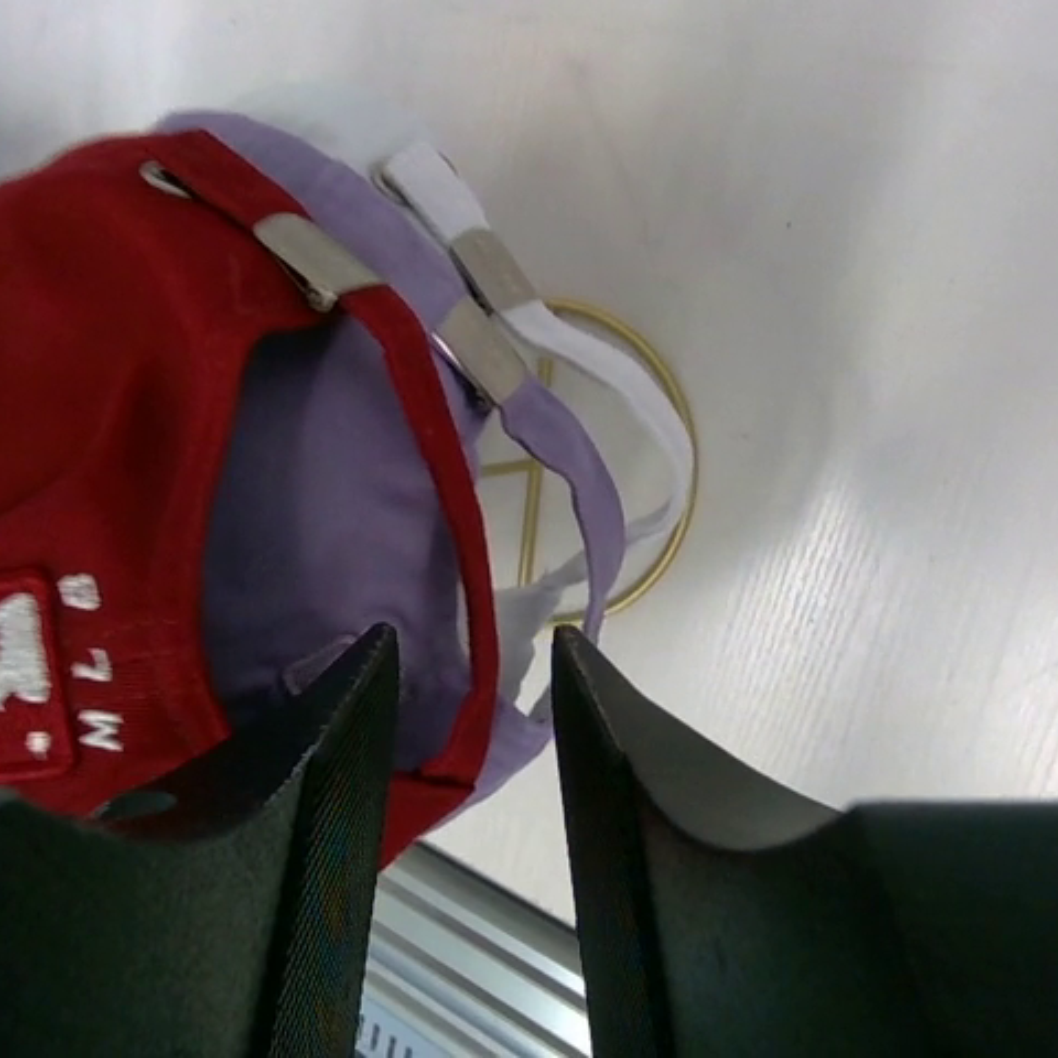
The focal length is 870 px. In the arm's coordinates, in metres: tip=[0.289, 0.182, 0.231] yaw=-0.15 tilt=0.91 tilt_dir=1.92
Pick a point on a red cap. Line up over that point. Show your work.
Red cap: pixel (5, 397)
Spot straight below the gripper: (774, 517)
Offset right in the picture ~ -0.075 m
Offset up in the picture ~ 0.041 m
Picture right, in the arm's axes = (cos(yaw), sin(yaw)) = (cos(-0.15), sin(-0.15)) = (0.989, -0.149)
Picture up, in the arm's axes = (-sin(yaw), cos(yaw)) = (0.149, 0.989)
Move = offset right * picture right + offset up * picture up = -0.075 * (0.989, -0.149) + 0.041 * (0.149, 0.989) = (-0.068, 0.052) m
Goal = tip + move = (0.289, 0.182) + (-0.068, 0.052) = (0.221, 0.234) m
Distance to move = sqrt((-0.068)**2 + 0.052**2) = 0.086 m
Lined up before the move (within 0.02 m)? 0.086 >= 0.02, so no
